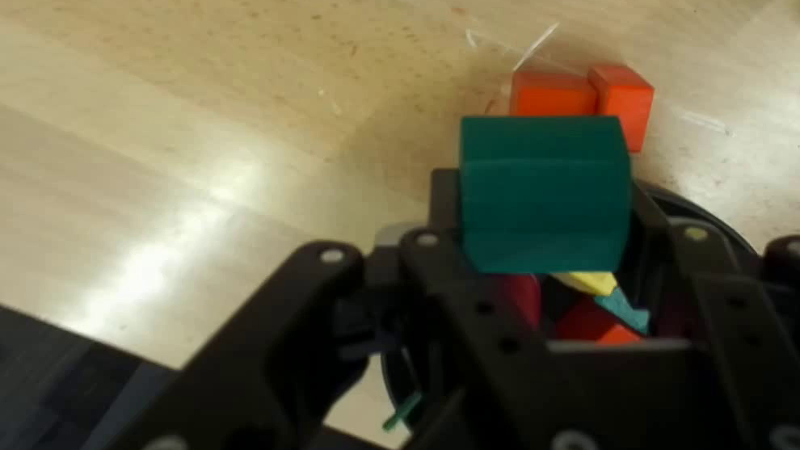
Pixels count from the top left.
the green block aperture needed (centimetres): 4.3
